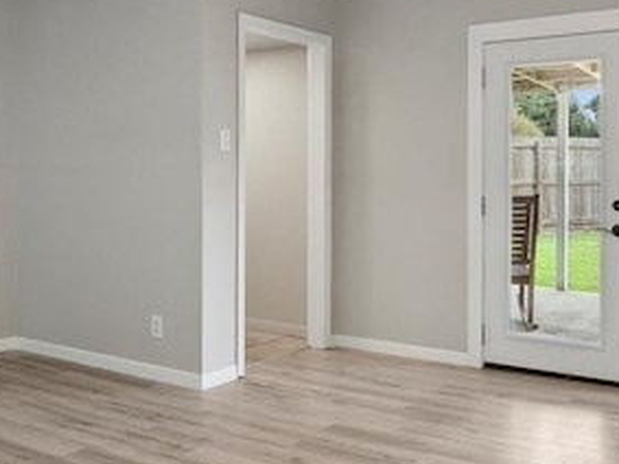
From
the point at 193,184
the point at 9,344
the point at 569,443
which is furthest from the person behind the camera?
the point at 9,344

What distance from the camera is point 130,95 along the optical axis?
4893 mm

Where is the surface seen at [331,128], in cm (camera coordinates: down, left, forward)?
(-75, -16, 550)

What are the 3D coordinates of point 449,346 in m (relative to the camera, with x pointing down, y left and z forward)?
(0.75, -0.93, 5.17)

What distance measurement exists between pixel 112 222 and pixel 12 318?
1254 millimetres

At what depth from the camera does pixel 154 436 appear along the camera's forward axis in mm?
3856

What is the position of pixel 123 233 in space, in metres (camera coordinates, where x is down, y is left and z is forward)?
(0.00, 1.16, 4.97)

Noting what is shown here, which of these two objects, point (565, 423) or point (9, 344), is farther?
point (9, 344)

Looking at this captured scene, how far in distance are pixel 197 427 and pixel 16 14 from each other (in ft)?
10.9

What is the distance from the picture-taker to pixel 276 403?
4.35 metres

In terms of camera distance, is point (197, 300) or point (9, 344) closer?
point (197, 300)

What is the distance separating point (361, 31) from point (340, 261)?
165 cm

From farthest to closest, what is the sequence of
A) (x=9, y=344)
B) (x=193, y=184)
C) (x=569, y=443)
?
(x=9, y=344) > (x=193, y=184) > (x=569, y=443)

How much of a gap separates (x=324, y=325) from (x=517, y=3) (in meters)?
2.57

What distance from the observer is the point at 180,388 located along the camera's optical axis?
4689 millimetres

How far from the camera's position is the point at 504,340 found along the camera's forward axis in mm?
4937

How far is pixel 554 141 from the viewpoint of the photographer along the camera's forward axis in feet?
15.2

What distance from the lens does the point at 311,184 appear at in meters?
5.57

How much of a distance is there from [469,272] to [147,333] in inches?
81.3

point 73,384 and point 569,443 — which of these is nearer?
point 569,443

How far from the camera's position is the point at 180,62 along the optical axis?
15.1ft

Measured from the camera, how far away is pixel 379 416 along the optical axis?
13.4ft

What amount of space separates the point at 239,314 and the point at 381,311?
1103mm
